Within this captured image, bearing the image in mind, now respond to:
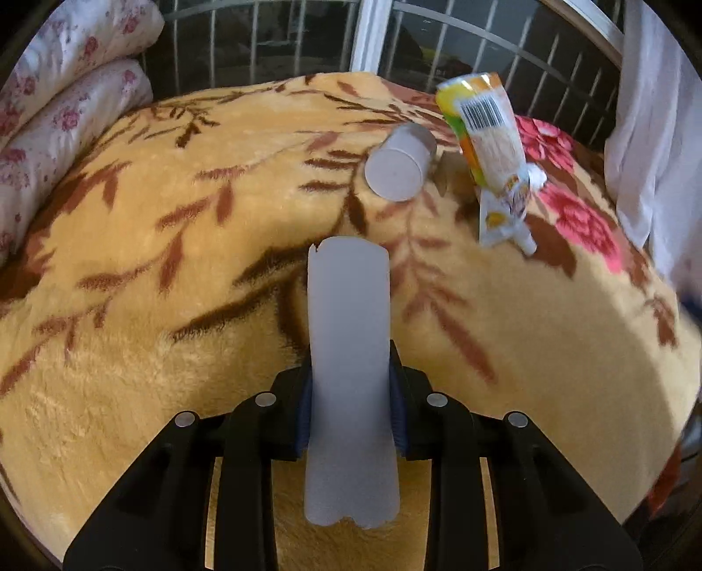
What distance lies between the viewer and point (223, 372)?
0.106 metres

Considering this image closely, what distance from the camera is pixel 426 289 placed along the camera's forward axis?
0.167 m

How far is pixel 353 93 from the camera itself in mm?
383

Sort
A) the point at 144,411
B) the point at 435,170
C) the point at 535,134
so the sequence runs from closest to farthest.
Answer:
the point at 144,411 < the point at 435,170 < the point at 535,134

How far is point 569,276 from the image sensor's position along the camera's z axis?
0.696 ft

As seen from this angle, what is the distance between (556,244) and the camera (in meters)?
0.237

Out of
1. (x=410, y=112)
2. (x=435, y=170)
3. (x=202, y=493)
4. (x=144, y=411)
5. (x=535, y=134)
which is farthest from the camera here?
(x=535, y=134)

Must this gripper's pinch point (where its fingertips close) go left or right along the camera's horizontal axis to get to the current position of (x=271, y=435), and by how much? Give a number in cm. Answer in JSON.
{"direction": "left", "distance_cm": 2.2}

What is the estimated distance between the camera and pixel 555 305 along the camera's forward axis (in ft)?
0.595

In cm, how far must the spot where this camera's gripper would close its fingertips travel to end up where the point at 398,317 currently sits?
3.5

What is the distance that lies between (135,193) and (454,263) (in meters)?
0.276

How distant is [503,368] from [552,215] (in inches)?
10.30

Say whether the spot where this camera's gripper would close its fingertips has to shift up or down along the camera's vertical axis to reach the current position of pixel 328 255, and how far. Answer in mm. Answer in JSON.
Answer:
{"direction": "up", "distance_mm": 48}

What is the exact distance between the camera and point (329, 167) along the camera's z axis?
22.1cm

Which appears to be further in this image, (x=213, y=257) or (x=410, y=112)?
(x=410, y=112)

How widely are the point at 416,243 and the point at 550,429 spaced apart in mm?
154

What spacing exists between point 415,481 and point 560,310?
7.26 inches

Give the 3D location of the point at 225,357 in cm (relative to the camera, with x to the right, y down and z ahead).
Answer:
(-5.8, 3.3, 11.1)

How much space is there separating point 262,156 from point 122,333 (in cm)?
19.0

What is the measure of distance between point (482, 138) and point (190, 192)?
0.220m

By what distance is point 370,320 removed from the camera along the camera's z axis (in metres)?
0.103

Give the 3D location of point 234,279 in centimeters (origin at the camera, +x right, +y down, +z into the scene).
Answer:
(-6.9, -0.4, 14.7)

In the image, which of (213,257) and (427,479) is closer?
(427,479)

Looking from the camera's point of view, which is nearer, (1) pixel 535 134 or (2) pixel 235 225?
(2) pixel 235 225

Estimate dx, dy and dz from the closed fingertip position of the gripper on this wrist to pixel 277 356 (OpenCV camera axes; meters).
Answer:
(-0.034, -0.002, -0.011)

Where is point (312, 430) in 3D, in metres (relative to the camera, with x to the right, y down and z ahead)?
(-0.014, 0.049, 0.082)

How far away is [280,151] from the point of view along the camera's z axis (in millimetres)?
230
